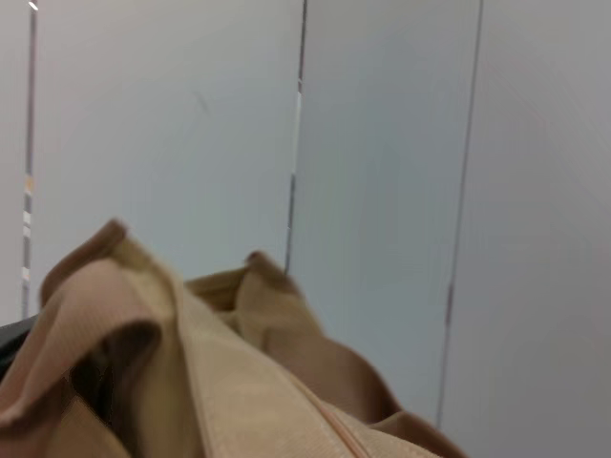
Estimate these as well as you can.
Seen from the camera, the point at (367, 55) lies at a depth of 81.9 cm.
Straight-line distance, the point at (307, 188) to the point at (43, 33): 43.1 cm.
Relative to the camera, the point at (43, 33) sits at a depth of 77.1 cm.
